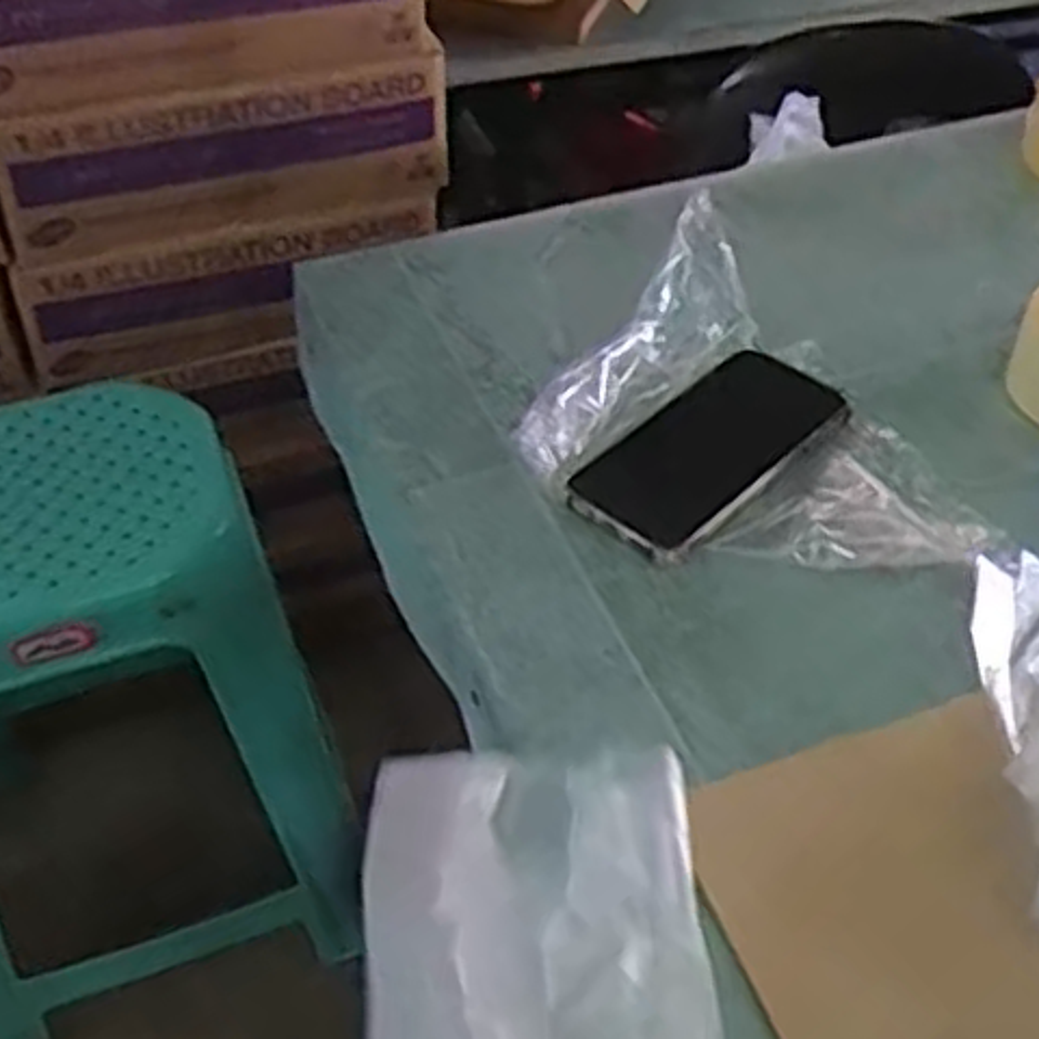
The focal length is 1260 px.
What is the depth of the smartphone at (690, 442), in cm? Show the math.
Edge pixels: (609, 527), (811, 375)
Actual size across the view ≈ 13.9 cm
Size in pixels = √((811 − 609)² + (527 − 375)²) = 253 px
Depth = focal length × actual size ÷ size in pixels = 1260 × 13.9 ÷ 253 = 69.2 cm
